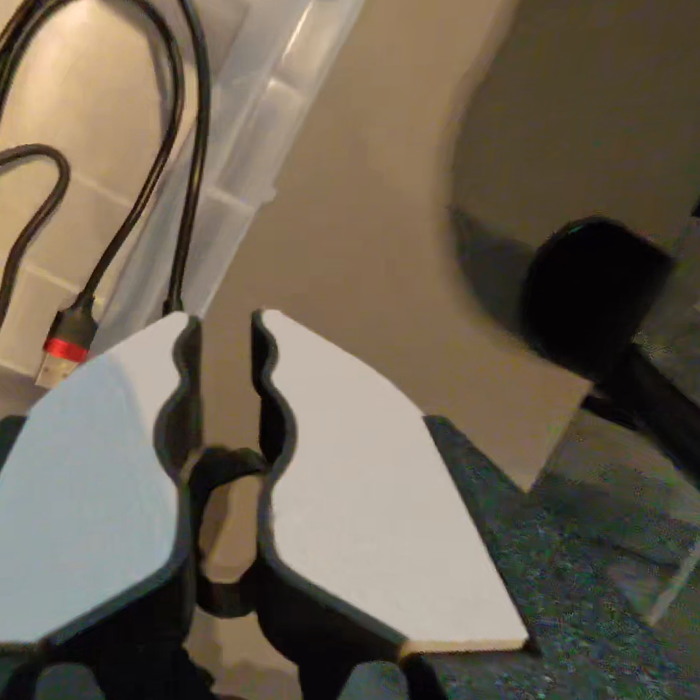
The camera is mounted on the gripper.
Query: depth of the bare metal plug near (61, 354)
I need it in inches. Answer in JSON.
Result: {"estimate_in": 7.2}
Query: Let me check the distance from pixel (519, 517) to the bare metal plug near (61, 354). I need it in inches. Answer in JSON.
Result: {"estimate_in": 6.2}
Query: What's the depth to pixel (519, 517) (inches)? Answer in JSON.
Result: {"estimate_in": 3.2}
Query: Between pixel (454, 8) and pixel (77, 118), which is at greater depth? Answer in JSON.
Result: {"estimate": "pixel (454, 8)"}
